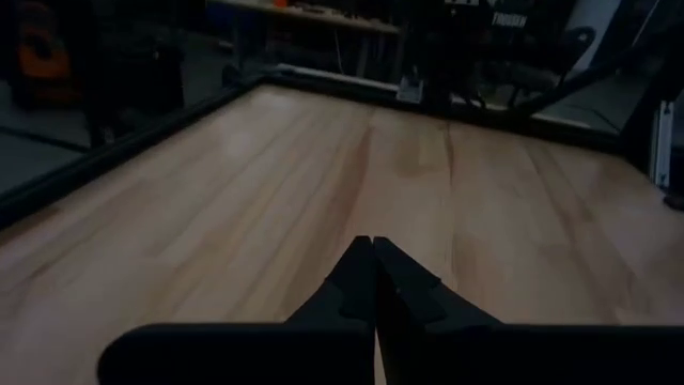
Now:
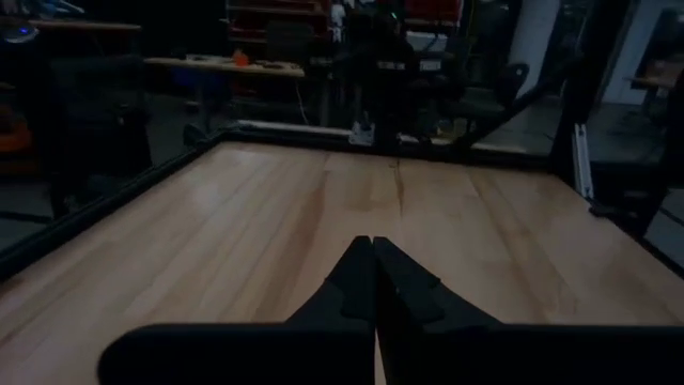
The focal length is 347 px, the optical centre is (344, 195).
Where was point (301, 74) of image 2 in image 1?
[342, 21]
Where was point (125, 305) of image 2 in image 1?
[159, 250]
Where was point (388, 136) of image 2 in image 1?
[438, 95]
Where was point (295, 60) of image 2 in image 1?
[337, 6]
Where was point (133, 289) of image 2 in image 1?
[167, 234]
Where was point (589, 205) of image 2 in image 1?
[663, 195]
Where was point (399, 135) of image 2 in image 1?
[451, 95]
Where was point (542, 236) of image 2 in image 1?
[608, 225]
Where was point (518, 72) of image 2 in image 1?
[582, 37]
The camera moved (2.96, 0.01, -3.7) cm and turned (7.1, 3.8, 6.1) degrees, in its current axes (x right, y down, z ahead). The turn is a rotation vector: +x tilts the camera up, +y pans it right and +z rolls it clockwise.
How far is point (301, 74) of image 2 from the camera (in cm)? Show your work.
Match in image 1: (342, 21)
Lens distortion: small
Corrected for the turn = (342, 21) rotated by (-7.1, -3.8, -6.1) degrees = (304, 74)
Disparity in x = 304 − 301 = 3 px, too small to triangulate
Depth ≈ 277.5 cm
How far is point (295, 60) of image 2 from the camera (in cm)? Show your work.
Match in image 1: (337, 6)
Lens distortion: small
Corrected for the turn = (337, 6) rotated by (-7.1, -3.8, -6.1) degrees = (298, 60)
Disparity in x = 298 − 295 = 3 px, too small to triangulate
Depth ≈ 353.1 cm
